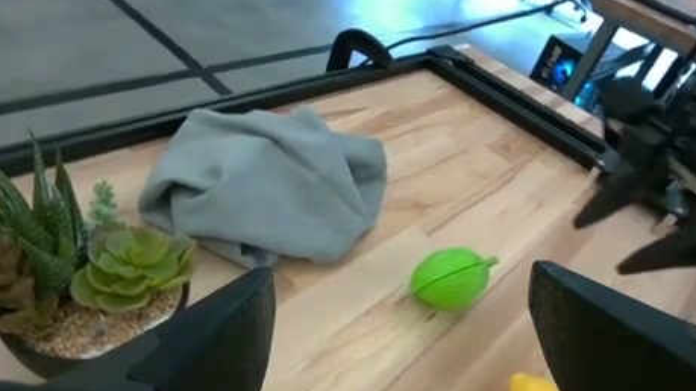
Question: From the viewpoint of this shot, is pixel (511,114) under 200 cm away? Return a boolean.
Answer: true

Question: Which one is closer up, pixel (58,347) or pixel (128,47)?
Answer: pixel (58,347)

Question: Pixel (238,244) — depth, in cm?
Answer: 39.0

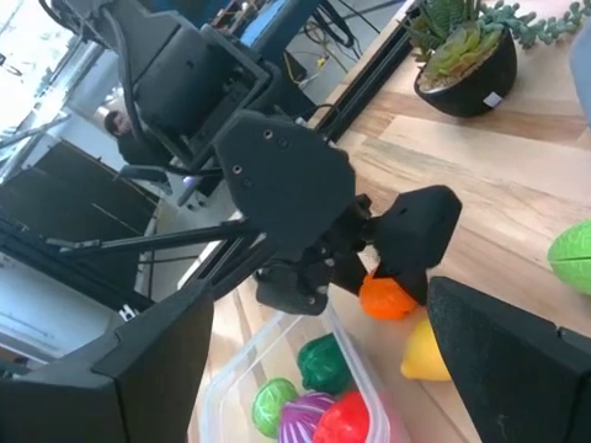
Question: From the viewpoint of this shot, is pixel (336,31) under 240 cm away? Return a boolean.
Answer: true

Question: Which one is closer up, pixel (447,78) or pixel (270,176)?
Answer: pixel (270,176)

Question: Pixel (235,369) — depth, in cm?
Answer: 38.4

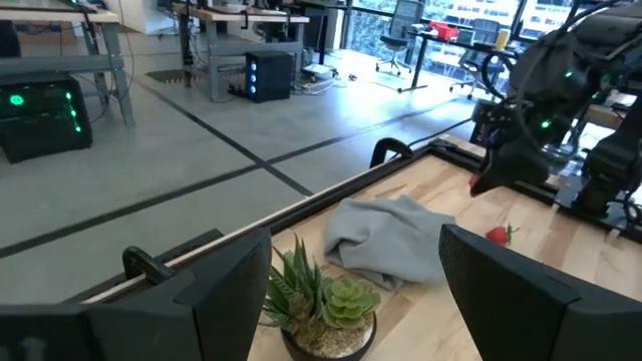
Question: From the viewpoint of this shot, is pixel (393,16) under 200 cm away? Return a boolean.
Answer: false

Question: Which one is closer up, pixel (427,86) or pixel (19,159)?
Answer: pixel (19,159)

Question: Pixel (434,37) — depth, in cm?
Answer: 436.2

